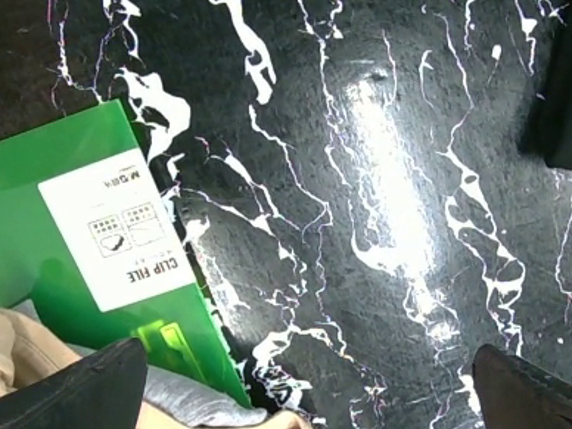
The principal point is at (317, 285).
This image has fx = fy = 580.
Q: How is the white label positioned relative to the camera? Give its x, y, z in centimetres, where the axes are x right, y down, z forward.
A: [-10.2, -3.7, 27.8]
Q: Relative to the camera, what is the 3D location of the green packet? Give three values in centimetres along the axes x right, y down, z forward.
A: [-12.9, -3.3, 27.8]
